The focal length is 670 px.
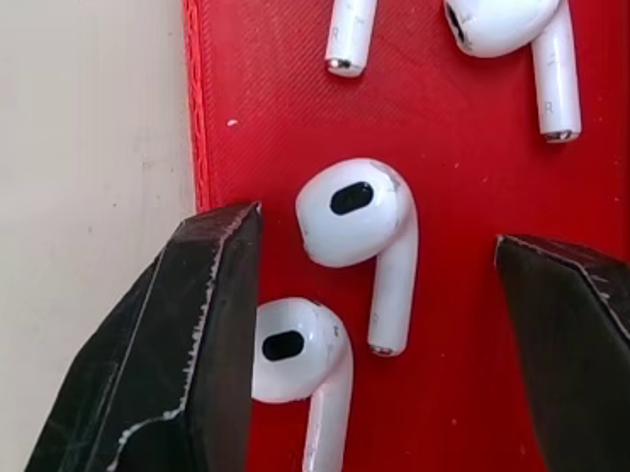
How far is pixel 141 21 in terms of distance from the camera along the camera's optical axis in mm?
108

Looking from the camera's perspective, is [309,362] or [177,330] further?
[309,362]

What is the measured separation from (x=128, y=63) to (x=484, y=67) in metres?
0.058

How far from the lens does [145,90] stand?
109 millimetres

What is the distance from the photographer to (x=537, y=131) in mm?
108

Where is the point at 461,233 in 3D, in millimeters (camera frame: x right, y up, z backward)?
(24, 0, -109)

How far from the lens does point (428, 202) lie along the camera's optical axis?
0.108m

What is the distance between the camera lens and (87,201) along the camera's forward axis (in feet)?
0.369

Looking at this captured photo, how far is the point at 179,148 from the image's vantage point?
4.34 inches

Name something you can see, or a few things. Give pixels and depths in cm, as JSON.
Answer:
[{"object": "earbud", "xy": [354, 214], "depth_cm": 10.0}]

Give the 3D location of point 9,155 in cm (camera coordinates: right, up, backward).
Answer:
(-5.0, 1.3, -11.1)

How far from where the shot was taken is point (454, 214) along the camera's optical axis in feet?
0.356

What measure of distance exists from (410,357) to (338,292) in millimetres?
16

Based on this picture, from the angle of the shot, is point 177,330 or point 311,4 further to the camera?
point 311,4

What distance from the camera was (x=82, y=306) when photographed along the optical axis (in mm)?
115

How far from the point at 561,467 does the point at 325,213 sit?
0.047 metres

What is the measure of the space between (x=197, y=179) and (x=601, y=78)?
0.068 meters

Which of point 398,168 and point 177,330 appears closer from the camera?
point 177,330
